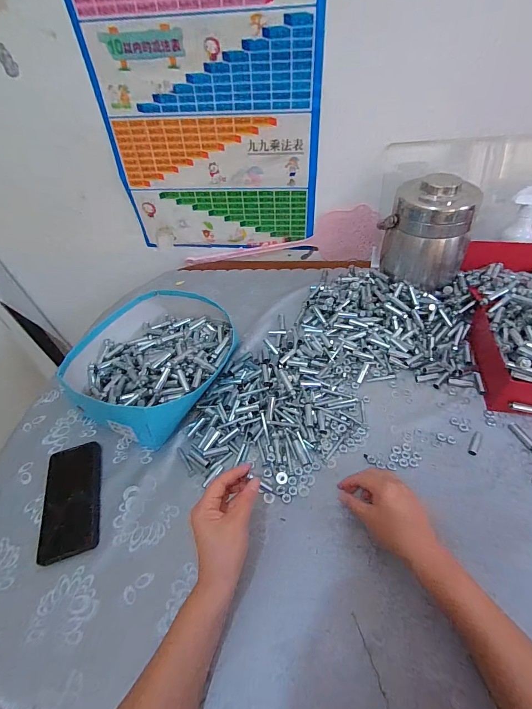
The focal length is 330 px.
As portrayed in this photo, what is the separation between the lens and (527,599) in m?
0.365

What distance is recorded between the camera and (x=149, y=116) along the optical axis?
0.707 m

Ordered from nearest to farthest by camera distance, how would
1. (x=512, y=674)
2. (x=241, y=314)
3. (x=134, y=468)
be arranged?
(x=512, y=674)
(x=134, y=468)
(x=241, y=314)

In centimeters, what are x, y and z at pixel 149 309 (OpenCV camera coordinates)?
(-24.4, -9.3, 69.2)

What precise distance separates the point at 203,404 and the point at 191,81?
0.633 m

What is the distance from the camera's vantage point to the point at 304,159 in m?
0.725

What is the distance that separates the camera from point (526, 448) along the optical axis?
0.483 meters

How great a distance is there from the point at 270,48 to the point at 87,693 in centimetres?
97.4

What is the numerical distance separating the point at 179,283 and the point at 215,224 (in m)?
0.180

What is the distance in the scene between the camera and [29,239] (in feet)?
3.588

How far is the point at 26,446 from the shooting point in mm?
560

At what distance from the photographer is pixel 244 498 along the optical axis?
379 millimetres

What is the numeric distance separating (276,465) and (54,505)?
13.10 inches

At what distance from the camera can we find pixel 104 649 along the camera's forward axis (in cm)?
36.8

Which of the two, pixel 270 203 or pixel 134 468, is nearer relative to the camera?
pixel 134 468

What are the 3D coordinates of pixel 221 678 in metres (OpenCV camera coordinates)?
(-0.046, 0.341, 0.341)

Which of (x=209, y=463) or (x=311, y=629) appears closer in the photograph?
(x=311, y=629)

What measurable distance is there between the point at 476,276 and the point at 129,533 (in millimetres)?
775

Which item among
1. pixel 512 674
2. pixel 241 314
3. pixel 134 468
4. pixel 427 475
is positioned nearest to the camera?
pixel 512 674

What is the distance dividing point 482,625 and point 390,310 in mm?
502

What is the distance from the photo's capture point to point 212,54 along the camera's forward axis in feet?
2.050

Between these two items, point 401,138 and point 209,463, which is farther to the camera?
point 401,138

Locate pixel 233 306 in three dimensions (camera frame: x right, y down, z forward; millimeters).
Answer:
(-75, -111, 767)
